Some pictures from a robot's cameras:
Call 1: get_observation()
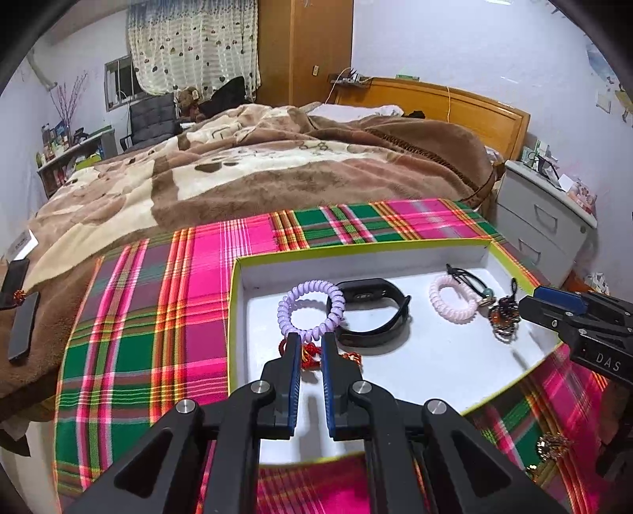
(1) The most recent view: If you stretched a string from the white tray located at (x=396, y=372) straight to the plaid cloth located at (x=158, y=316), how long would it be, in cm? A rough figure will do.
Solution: 20 cm
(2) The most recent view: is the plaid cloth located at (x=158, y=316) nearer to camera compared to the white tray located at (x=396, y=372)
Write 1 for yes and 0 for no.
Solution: 0
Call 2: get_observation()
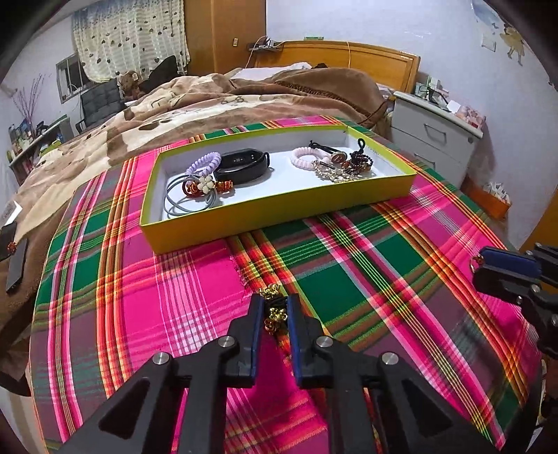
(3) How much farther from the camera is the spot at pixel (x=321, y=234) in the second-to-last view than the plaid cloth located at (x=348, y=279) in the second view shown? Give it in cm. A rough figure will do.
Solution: 12 cm
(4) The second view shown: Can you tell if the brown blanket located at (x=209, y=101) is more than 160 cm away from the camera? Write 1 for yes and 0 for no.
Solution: 0
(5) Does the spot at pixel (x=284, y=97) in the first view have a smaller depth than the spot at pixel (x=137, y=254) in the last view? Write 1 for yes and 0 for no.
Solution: 0
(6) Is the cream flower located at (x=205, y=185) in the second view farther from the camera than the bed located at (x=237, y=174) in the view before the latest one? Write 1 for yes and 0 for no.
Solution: 0
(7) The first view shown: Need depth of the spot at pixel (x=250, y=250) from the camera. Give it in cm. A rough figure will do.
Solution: 25 cm
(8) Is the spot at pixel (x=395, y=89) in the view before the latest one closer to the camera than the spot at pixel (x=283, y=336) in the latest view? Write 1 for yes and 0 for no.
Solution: 0
